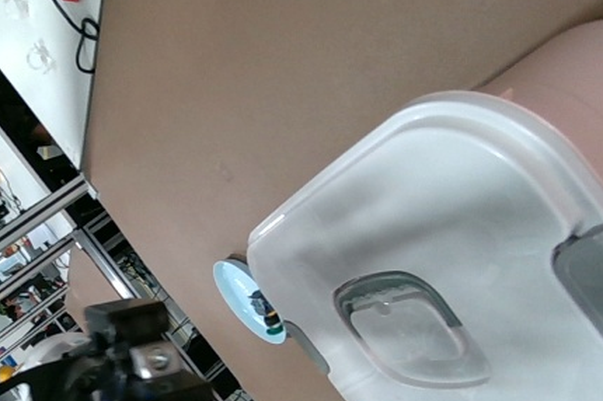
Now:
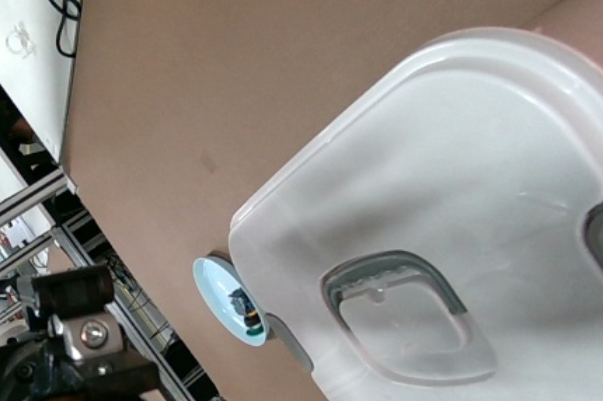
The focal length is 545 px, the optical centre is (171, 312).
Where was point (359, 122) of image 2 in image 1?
[359, 163]
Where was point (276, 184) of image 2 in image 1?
[289, 209]
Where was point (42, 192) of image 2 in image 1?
[65, 199]
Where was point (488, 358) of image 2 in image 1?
[483, 365]
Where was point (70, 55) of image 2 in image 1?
[89, 71]
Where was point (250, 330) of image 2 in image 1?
[270, 329]
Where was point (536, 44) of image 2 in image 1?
[503, 109]
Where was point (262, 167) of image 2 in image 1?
[277, 178]
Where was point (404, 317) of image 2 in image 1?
[408, 328]
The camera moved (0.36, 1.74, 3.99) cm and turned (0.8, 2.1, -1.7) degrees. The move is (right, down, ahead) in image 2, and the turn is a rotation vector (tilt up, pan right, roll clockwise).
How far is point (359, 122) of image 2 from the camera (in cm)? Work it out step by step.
Match in image 1: (359, 163)
Lens distortion: small
Without the rotation = (359, 163) rotated by (-0.8, -2.1, 1.7) degrees = (340, 178)
Disparity in y = 178 - 122 = 56 px
Pixels from centre = 178 - 312 = -134 px
Depth = (focal length · move down - pixels from centre · move ahead) / disparity = (545 · 1.74 - (-134) · 3.99) / 56 = (948.3 - (-534.66)) / 56 = 1482.96 / 56 = 26.5 cm
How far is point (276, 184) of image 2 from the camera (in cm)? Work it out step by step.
Match in image 1: (289, 209)
Lens distortion: small
Without the rotation = (289, 209) rotated by (-0.8, -2.1, 1.7) degrees = (271, 221)
Disparity in y = 221 - 184 = 37 px
Pixels from centre = 221 - 312 = -91 px
Depth = (focal length · move down - pixels from centre · move ahead) / disparity = (545 · 1.74 - (-91) · 3.99) / 37 = (948.3 - (-363.09)) / 37 = 1311.39 / 37 = 35.4 cm
